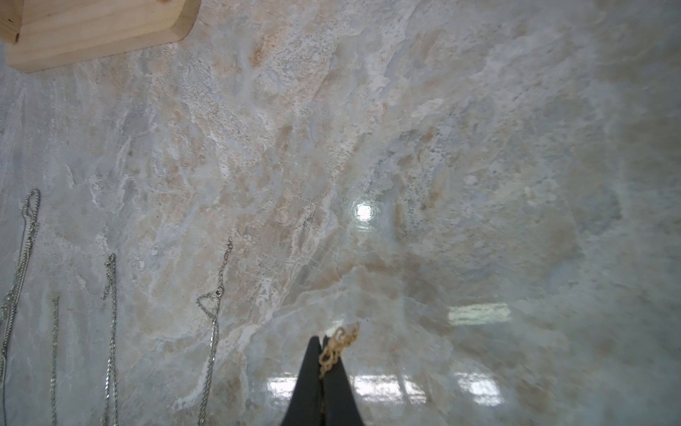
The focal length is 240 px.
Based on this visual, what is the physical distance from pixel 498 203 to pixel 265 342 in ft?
0.519

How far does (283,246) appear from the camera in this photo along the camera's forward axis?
158mm

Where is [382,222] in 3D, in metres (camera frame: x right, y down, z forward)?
(0.034, 0.005, 0.140)

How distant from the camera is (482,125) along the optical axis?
129 millimetres

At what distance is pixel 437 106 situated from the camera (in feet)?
0.447

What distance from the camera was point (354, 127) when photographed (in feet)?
0.491

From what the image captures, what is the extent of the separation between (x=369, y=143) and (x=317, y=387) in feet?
0.393

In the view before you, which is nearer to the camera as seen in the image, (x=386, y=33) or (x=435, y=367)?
(x=435, y=367)

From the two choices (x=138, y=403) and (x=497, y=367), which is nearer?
(x=497, y=367)

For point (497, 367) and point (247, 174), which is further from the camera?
point (247, 174)

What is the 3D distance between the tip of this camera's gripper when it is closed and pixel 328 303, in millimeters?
51

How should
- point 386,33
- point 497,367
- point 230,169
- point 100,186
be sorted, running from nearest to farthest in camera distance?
point 497,367
point 386,33
point 230,169
point 100,186

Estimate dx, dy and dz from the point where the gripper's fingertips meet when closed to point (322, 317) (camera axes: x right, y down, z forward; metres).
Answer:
(-0.002, 0.009, 0.052)

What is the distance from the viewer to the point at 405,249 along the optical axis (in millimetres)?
136

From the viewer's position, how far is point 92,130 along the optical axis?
0.223 meters

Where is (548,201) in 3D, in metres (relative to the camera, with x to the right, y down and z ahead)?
(0.111, -0.005, 0.118)

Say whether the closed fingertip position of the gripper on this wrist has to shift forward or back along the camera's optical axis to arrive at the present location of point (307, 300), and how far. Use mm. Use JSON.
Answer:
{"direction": "forward", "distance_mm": 55}

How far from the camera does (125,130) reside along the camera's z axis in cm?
21.0

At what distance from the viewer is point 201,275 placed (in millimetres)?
175

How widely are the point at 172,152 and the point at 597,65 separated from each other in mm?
268

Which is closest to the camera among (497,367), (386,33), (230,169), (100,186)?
(497,367)

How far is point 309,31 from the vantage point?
0.164 metres

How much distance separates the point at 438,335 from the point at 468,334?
0.015 m

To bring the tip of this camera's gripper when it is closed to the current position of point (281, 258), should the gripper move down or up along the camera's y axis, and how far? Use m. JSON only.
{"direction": "up", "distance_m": 0.023}

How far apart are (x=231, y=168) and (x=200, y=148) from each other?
3.3cm

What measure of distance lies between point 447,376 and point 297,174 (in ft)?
0.450

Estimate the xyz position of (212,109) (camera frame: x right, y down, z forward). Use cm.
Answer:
(-8.6, -7.4, 18.3)
